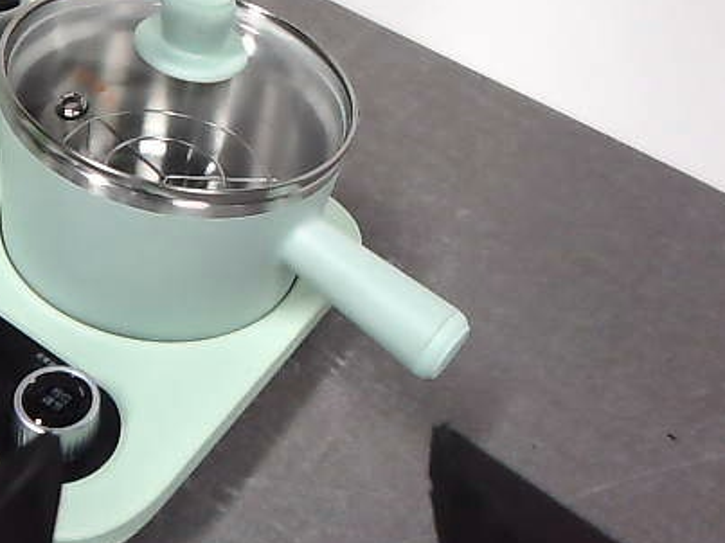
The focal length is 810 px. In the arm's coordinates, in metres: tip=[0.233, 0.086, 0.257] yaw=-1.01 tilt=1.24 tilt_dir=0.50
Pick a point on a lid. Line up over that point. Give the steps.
Lid: at (171, 58)
Spot straight below the gripper: below the image
Error right in the image ≈ -0.022 m
Error up in the image ≈ 0.236 m
Image right, in the arm's axes = (cos(yaw), sin(yaw)) = (cos(-1.01), sin(-1.01)) = (0.532, -0.847)
Image up, in the arm's axes = (-sin(yaw), cos(yaw)) = (0.847, 0.532)
Move = error right × image right + error up × image up = -0.022 × (0.532, -0.847) + 0.236 × (0.847, 0.532) = (0.188, 0.144) m
Goal = tip + move = (0.233, 0.086) + (0.188, 0.144) = (0.421, 0.230) m
Length of the move = √(0.188² + 0.144²) = 0.237 m
Lined up to begin with (within 0.02 m)? 0.237 ≥ 0.02, so no
